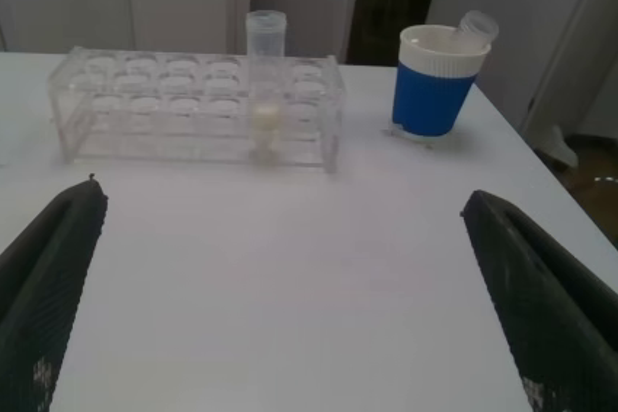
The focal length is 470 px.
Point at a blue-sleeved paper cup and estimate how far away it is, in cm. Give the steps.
Position in the image: (438, 69)
Endpoints: (434, 138), (447, 26)
Span in the image = √((447 - 434)² + (138 - 26)²) = 113 px
Actual span ≈ 10.4 cm
Distance = focal length · actual span / span in the image = 470 · 10.4 / 113 = 43.3 cm
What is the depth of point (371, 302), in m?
0.302
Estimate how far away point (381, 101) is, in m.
0.525
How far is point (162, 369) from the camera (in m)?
0.262
